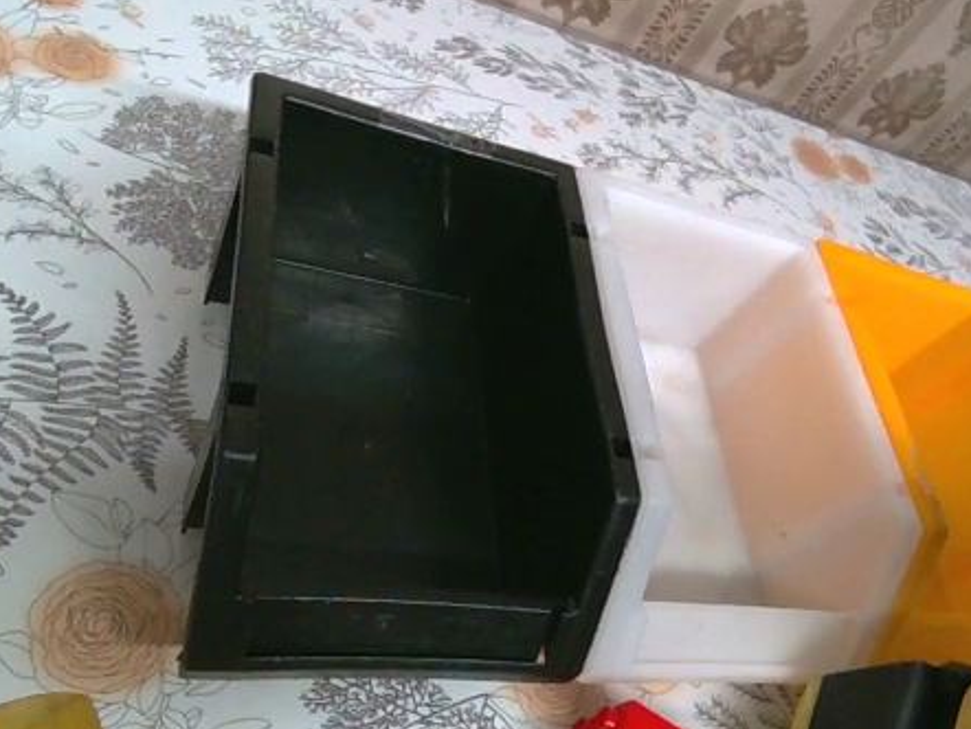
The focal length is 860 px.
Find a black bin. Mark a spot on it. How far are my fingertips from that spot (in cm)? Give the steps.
Where the fingertips would meet: pixel (529, 727), depth ≈ 9.4 cm
Black bin: pixel (414, 495), depth ≈ 30.9 cm
Ahead = object depth - fingertip depth = 30.9 - 9.4 = 21.5 cm
Right of the fingertips ≈ -3.7 cm
Down from the fingertips ≈ -0.5 cm
Total distance = √(ahead² + right² + down²) = √(21.5² + (-3.7)² + (-0.5)²) = 21.8 cm
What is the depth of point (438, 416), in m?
0.332
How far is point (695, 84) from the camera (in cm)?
57.0
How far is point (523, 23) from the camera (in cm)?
51.4
